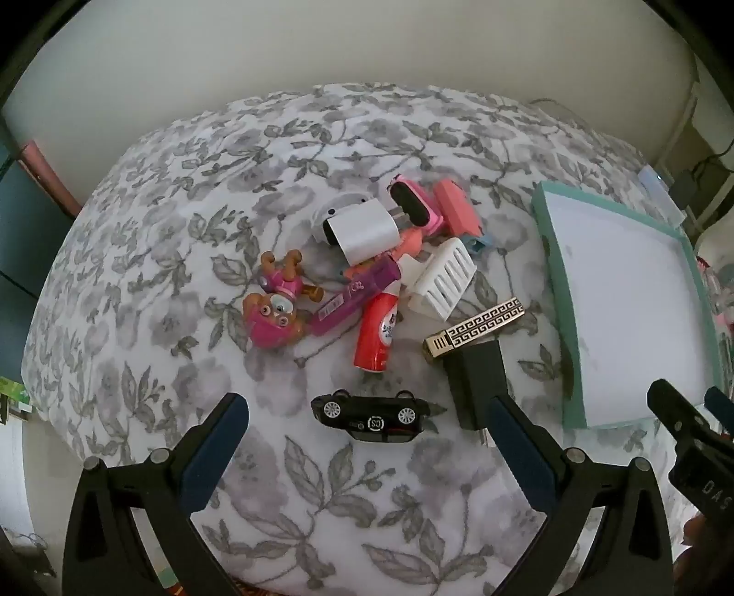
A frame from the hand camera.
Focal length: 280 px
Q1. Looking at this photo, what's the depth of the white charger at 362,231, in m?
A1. 0.188 m

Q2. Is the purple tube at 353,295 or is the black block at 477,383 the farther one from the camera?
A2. the purple tube

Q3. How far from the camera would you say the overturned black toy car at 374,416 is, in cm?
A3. 15.7 cm

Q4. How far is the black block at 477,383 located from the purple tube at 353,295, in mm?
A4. 95 mm

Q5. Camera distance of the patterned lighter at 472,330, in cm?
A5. 18.2 cm

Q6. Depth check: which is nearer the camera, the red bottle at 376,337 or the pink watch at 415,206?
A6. the red bottle

